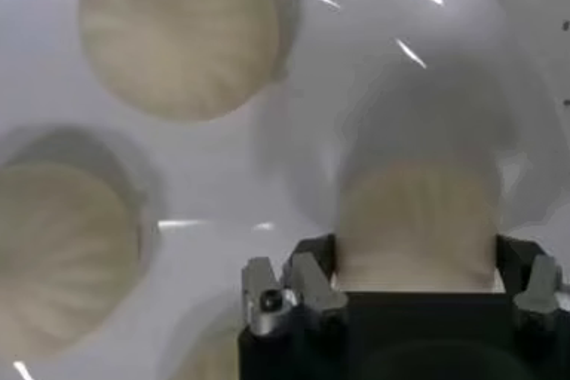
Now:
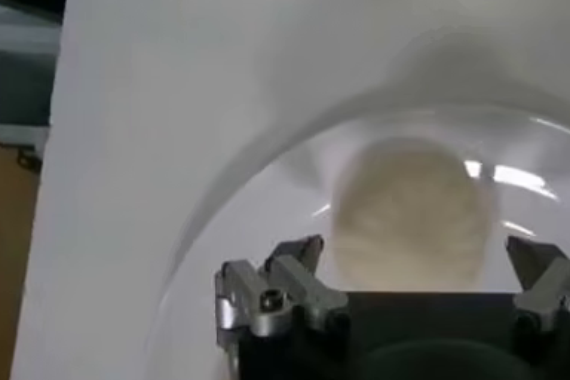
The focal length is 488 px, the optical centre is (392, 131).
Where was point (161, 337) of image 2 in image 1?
out of view
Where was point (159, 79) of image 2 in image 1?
out of view
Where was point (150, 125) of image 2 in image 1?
out of view
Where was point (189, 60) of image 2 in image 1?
out of view
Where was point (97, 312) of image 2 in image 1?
out of view
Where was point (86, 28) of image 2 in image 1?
out of view
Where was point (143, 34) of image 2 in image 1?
out of view
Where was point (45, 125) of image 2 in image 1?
out of view
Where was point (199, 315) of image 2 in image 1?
out of view
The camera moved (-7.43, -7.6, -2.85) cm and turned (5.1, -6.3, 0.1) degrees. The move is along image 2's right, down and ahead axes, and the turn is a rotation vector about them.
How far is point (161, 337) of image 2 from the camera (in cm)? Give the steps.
Same point in image 1: out of view, so can't triangulate
Depth ≈ 26.1 cm
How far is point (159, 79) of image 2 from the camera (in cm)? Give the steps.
Same point in image 1: out of view, so can't triangulate
Depth ≈ 28.7 cm
